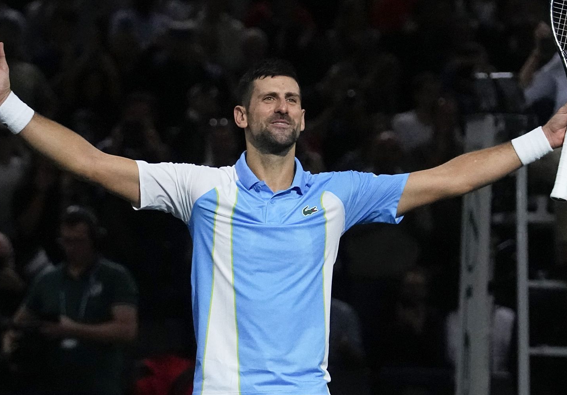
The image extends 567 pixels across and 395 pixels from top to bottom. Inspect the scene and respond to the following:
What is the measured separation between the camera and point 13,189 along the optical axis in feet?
61.0

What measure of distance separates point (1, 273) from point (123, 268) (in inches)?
52.9

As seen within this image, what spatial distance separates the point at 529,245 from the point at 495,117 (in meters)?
3.24

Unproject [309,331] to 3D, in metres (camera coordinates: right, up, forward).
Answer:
(0.09, -0.45, 8.16)

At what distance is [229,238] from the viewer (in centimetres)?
831

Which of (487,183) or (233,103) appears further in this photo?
(233,103)

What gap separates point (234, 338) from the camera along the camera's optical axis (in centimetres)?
810

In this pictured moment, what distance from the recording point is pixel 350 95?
1986cm

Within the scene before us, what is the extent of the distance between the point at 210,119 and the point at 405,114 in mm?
2019

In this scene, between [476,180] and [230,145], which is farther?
[230,145]

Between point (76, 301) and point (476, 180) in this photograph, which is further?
point (76, 301)

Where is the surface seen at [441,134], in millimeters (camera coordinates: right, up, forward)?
(1219, 486, 18781)

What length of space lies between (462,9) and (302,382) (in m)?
14.9

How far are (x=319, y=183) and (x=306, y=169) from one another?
8.13 metres

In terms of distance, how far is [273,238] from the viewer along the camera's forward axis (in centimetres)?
825

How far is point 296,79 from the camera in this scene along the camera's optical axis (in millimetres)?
8891

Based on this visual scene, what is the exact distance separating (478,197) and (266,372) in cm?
590

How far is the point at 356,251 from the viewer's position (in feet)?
58.9

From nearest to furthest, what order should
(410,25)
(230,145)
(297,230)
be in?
(297,230) < (230,145) < (410,25)

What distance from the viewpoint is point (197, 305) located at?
27.2 ft

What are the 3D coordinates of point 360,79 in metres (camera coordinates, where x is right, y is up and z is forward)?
(0.65, 1.00, 20.75)

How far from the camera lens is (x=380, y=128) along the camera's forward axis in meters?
18.8

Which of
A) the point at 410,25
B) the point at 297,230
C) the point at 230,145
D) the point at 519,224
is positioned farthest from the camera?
the point at 410,25
